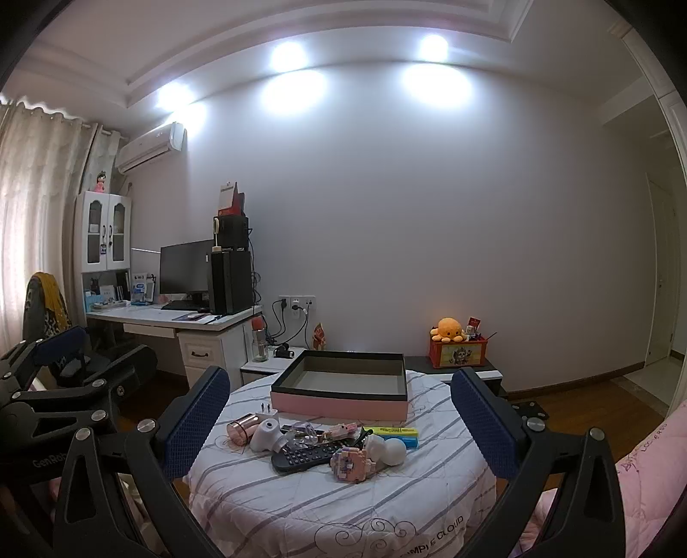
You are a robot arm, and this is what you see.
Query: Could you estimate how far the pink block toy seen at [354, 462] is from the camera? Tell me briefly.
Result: It's roughly 12.6 inches from the lens.
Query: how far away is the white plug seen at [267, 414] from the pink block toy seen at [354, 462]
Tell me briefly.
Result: I get 7.2 inches.
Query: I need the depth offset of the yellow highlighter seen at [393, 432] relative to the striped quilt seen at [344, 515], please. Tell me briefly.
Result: The yellow highlighter seen at [393, 432] is 6.6 inches farther back.
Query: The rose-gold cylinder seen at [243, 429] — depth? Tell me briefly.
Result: It's roughly 15.3 inches from the lens.
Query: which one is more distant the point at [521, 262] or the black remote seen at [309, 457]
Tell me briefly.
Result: It's the point at [521, 262].
